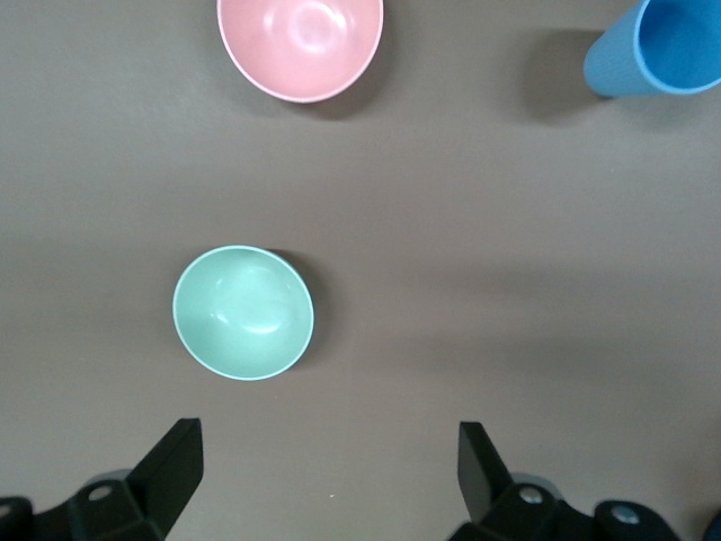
Question: What's the distance to the blue bowl at [241, 301] from the camera position? Measure in cm. Round it.
Answer: 46 centimetres.

Question: Compute the lateral displacement of the blue bowl at [241, 301] from the center of the fingertips. Measure in cm. Round it.
Answer: 11 centimetres left to line up with the blue bowl at [241, 301].

